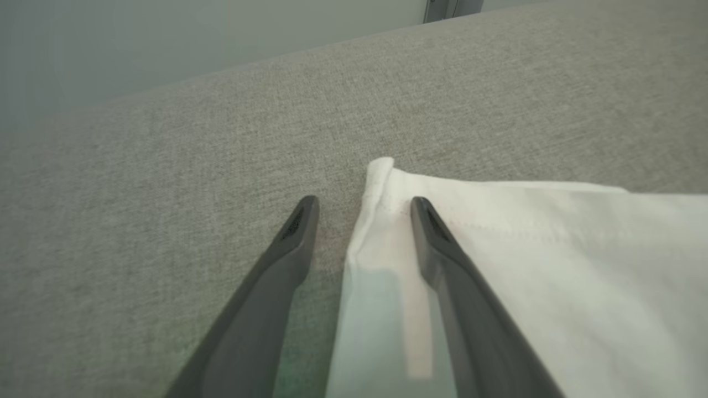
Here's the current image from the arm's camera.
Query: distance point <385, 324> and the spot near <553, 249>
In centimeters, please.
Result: About 6.0 cm.
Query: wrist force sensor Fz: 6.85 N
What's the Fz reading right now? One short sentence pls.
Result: The wrist force sensor reads 6.85 N on Fz.
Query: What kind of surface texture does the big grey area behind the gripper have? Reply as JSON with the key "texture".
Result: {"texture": "woven fabric"}
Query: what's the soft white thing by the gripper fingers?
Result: a piece of white fabric
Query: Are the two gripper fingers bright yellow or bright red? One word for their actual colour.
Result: Grey
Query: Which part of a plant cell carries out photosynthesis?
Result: the chloroplast
